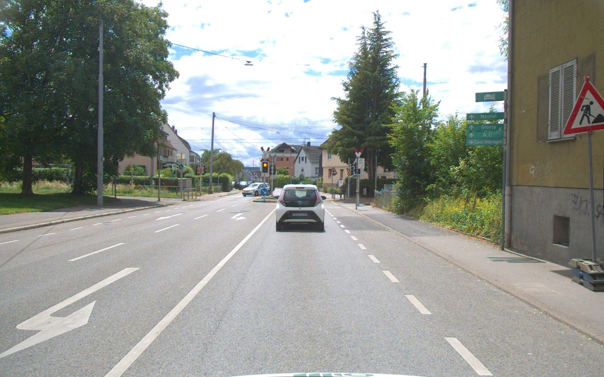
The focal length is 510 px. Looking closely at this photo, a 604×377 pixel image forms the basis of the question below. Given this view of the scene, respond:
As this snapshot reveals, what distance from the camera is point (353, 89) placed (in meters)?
53.1

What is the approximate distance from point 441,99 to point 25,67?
2250 cm

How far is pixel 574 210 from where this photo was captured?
901cm

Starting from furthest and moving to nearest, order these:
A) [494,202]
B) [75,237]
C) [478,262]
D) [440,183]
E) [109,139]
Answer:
1. [109,139]
2. [440,183]
3. [494,202]
4. [75,237]
5. [478,262]

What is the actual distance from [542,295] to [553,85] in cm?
446

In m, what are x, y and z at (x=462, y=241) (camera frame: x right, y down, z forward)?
(4.03, 1.38, 13.16)

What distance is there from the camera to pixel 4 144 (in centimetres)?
3002

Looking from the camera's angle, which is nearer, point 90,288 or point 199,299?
point 199,299

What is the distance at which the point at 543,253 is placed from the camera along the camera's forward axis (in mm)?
10174

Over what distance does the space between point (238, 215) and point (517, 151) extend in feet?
48.6

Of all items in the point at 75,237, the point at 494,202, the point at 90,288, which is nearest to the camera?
the point at 90,288

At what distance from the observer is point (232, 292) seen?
23.6 ft

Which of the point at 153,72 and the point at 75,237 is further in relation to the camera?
the point at 153,72

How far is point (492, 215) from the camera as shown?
45.5 feet

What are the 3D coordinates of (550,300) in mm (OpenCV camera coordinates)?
(3258, 1467, 6793)

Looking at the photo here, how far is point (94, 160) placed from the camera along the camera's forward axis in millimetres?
31364

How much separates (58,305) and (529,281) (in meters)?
6.86

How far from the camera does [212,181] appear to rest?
79.2 m

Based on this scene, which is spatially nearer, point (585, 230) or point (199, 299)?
point (199, 299)

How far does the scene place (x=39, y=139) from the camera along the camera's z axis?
31.5 meters

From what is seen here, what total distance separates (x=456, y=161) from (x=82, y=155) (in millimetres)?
22651

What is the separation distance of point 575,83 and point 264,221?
1378 centimetres

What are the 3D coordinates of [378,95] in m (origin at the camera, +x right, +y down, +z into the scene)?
(7.57, -9.05, 53.44)
